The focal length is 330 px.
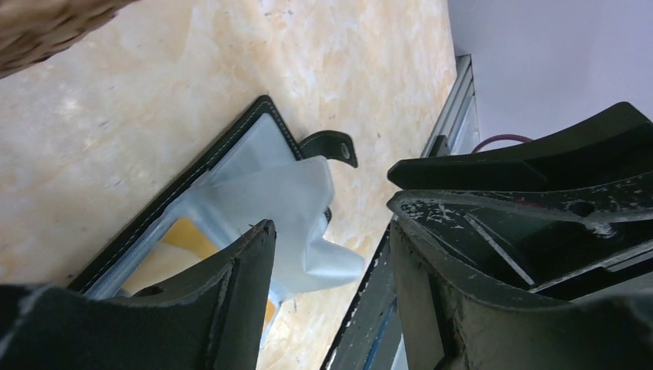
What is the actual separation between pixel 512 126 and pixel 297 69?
56.9 centimetres

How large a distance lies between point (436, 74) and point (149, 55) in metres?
0.384

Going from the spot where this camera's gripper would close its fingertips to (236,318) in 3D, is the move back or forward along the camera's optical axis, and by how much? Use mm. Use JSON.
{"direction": "back", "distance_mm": 59}

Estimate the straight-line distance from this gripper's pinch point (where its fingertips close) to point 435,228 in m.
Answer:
0.053

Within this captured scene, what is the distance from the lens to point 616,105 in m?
0.164

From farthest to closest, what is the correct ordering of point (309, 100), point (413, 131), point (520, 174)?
point (413, 131), point (309, 100), point (520, 174)

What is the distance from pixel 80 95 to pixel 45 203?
39 millimetres

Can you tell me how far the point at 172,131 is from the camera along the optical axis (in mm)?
144

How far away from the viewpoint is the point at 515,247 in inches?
6.36

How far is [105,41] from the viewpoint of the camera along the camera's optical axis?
121 mm

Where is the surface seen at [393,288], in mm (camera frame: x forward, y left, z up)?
(349, -64, -109)

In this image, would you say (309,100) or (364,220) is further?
(364,220)

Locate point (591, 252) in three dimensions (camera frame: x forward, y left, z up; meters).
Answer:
(0.144, -0.114, -0.030)

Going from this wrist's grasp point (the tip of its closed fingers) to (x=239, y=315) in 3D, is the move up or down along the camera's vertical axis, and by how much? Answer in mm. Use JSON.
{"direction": "down", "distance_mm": 17}

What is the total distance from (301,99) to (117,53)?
110 mm

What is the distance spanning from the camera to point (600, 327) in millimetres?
37

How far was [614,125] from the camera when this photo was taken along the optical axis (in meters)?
0.157

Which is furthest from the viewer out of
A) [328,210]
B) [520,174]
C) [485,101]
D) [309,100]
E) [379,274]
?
[485,101]

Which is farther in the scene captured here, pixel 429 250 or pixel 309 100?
pixel 309 100

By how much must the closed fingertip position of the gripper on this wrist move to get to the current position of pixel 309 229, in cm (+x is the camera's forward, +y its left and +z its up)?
(1.4, 1.1, -0.2)

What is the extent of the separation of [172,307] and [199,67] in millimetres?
128

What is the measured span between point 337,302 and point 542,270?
15.6 centimetres

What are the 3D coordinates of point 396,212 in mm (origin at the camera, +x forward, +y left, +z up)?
(164, -32, -13)

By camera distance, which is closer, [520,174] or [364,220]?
[520,174]

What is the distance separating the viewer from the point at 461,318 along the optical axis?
6.8cm

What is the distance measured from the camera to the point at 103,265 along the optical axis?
12.2 cm

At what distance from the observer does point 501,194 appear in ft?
0.493
